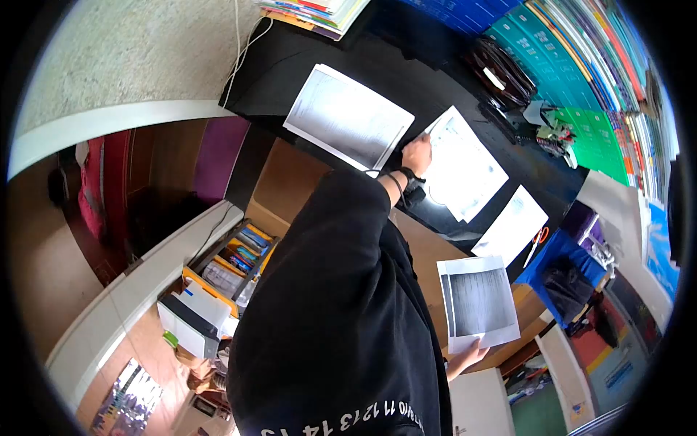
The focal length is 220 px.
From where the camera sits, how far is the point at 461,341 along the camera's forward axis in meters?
0.47

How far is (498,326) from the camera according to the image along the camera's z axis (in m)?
0.46

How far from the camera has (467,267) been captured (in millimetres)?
616

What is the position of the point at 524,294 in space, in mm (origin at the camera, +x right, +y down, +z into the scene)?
(1524, 717, 1336)

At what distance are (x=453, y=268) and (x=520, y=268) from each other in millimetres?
376

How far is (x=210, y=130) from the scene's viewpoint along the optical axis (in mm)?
1387

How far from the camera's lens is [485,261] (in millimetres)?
609

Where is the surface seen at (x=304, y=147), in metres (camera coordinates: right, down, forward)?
(-0.119, -0.183, 0.624)

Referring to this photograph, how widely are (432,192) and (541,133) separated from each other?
0.43 metres

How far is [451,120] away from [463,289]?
49.3cm

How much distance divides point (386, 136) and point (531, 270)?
1.20m

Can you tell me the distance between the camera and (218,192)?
1549mm

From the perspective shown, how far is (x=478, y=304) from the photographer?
529mm

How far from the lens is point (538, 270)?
36.05 inches

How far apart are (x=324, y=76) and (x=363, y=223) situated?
0.49 m

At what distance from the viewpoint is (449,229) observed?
26.25 inches

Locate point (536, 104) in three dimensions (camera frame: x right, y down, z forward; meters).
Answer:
(0.555, -0.310, 0.409)
